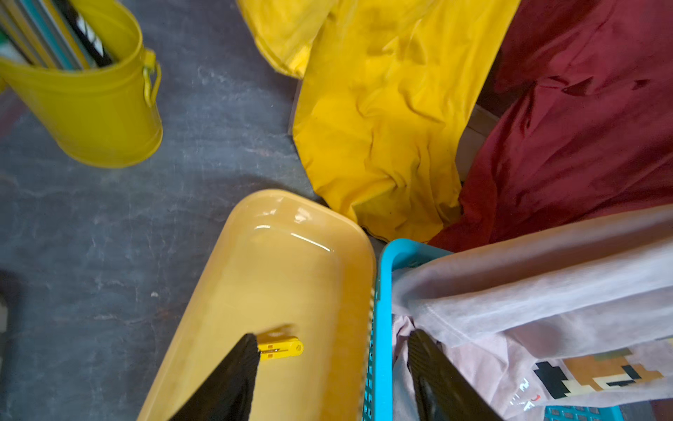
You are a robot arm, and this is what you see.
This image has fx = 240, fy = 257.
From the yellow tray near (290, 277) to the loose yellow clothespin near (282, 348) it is 2.8 inches.
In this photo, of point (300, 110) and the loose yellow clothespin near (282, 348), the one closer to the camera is the loose yellow clothespin near (282, 348).
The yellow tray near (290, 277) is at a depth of 11.1 inches.
